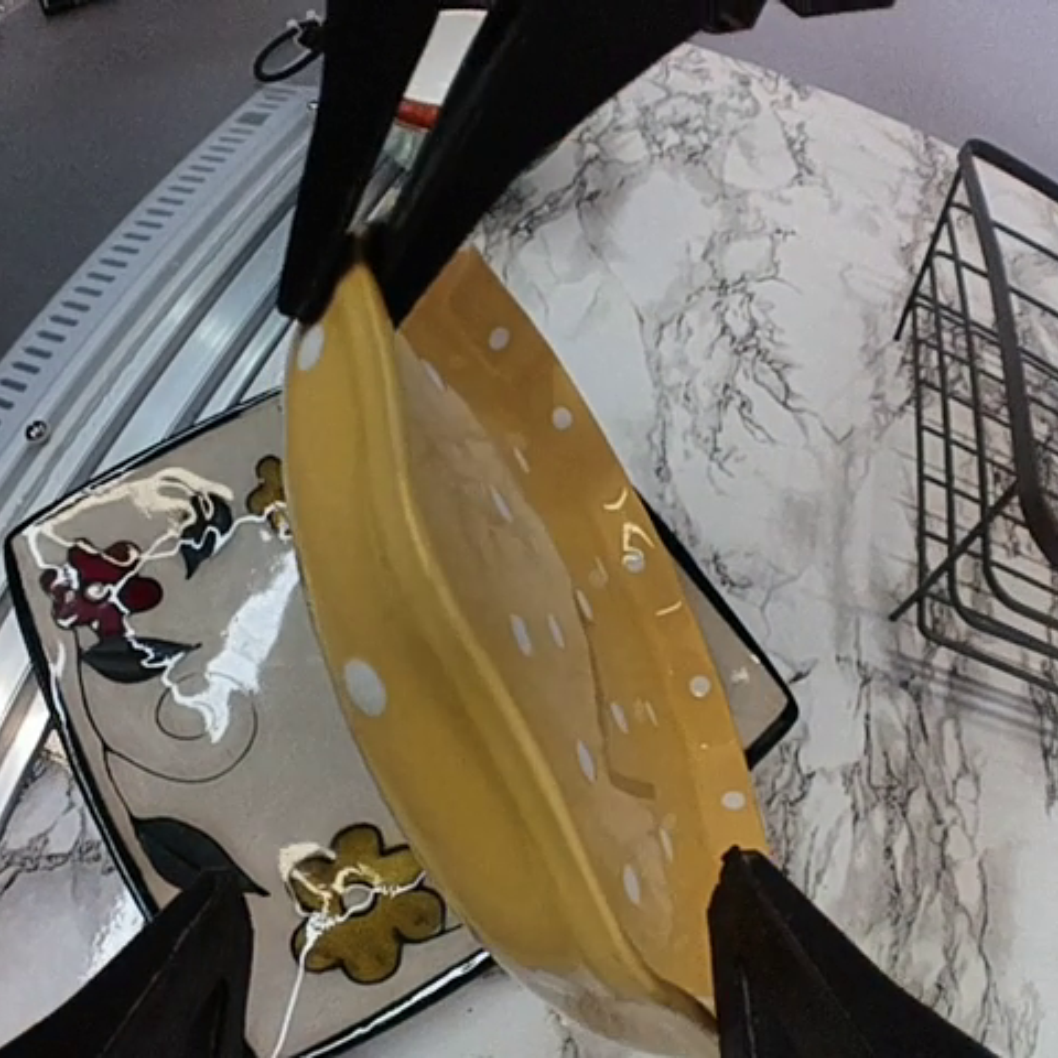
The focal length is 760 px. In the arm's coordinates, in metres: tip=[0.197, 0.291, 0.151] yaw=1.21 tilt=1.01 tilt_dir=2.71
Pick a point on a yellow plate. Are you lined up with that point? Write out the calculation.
Yellow plate: pixel (417, 508)
Where the gripper would land if lowered vertically: (482, 903)
Offset right in the image ≈ -0.010 m
Offset up in the image ≈ 0.039 m
Image right, in the arm's axes = (cos(yaw), sin(yaw)) = (cos(1.21), sin(1.21)) = (0.353, 0.936)
Image up, in the arm's axes = (-sin(yaw), cos(yaw)) = (-0.936, 0.353)
Move = offset right × image right + offset up × image up = -0.010 × (0.353, 0.936) + 0.039 × (-0.936, 0.353) = (-0.040, 0.004) m
New position = tip + move = (0.197, 0.291) + (-0.040, 0.004) = (0.157, 0.295) m
Distance to move = √((-0.040)² + 0.004²) = 0.040 m
Lined up (within 0.02 m)? 0.040 ≥ 0.02, so no
